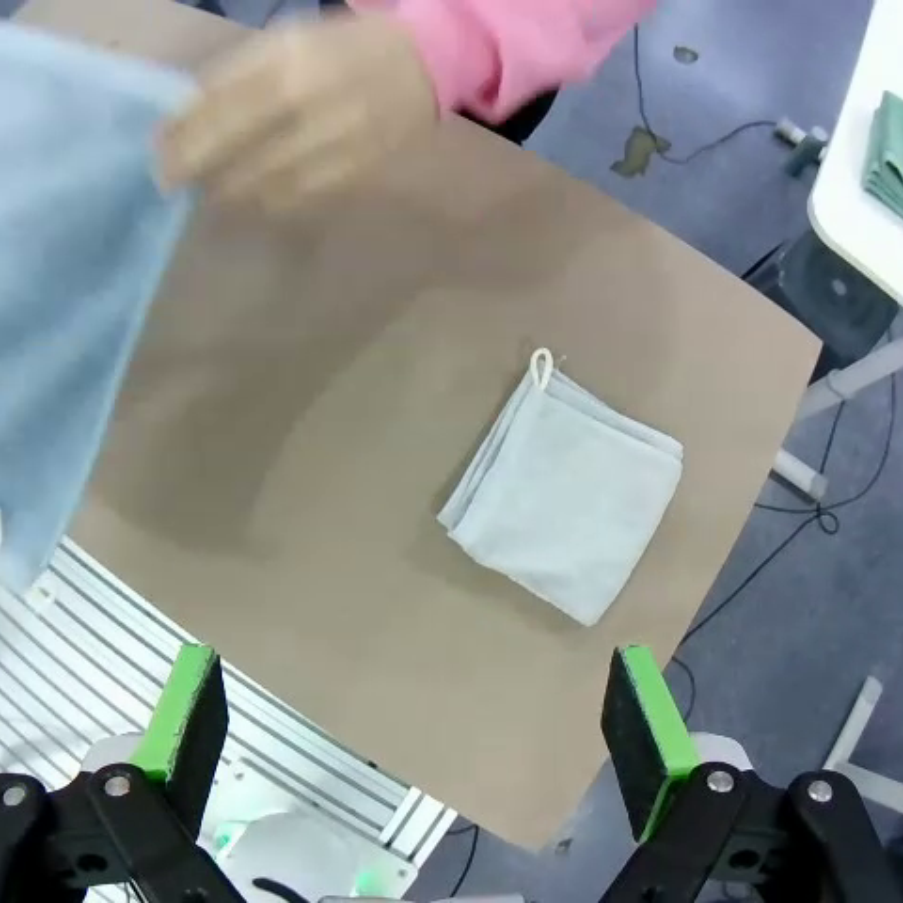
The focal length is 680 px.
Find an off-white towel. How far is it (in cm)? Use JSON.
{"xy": [565, 488], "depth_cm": 58.7}
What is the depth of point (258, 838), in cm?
61.9
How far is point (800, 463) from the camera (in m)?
1.45
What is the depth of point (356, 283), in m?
0.65
